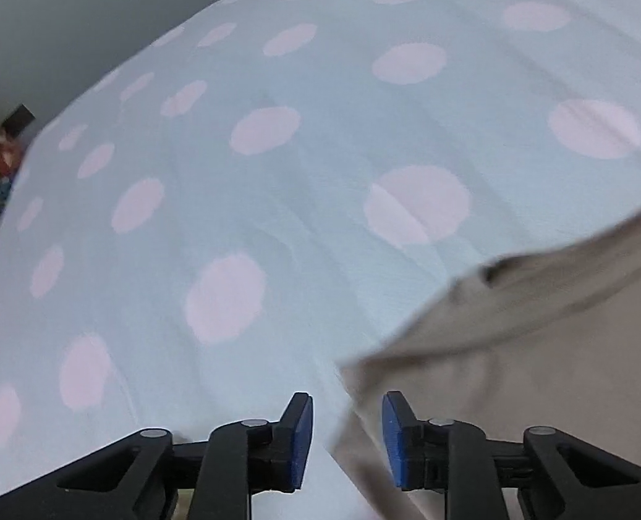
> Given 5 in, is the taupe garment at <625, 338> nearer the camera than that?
nope
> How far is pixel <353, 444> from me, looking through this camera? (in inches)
8.6
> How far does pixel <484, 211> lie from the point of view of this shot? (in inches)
10.5
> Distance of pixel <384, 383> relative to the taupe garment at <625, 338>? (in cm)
12.8
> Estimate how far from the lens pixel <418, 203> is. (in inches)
11.4
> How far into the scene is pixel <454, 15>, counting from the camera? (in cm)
40.8
